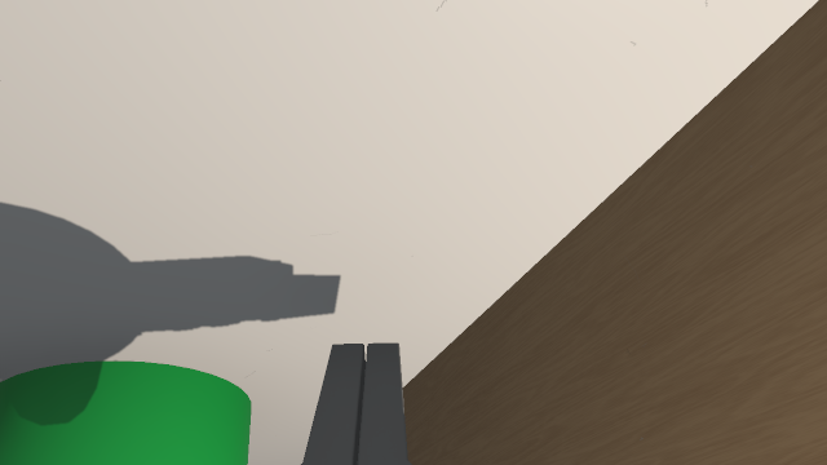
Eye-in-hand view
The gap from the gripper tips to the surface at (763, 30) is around 125 mm.
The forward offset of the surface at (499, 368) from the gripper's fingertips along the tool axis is 290 mm.
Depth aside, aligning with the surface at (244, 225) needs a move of 32 mm to the left and 39 mm up.
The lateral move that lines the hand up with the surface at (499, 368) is 116 mm to the right.
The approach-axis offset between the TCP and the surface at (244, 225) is 15 mm.
